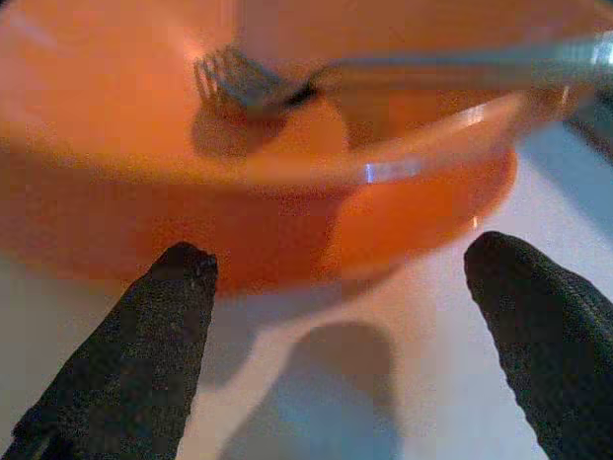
Next: the spot at pixel column 608, row 219 or the spot at pixel column 400, row 391, which is closer to the camera?
spot at pixel column 400, row 391

Next: the spot at pixel column 316, row 421 or the spot at pixel column 528, row 329, which is closer to the camera?
spot at pixel column 528, row 329

Let me know the depth of the spot at pixel column 467, row 267. Report lengths in m. Roughly is fine.
0.10

Where along the depth axis is the spot at pixel column 493, row 238, counting from the camera in m? Roughly is fine.
0.09

What distance separates the spot at pixel column 475, row 256 from the camera in m? Roughly is fine.
0.10

